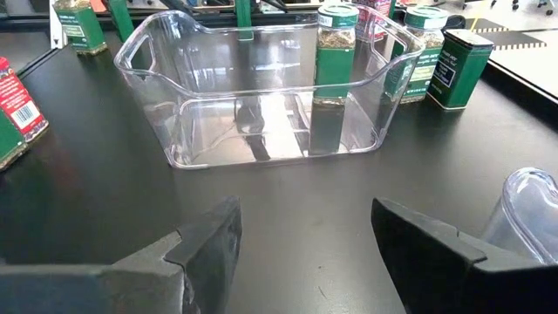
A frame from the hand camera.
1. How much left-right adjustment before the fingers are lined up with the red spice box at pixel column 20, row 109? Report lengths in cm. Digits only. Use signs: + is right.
-29.0
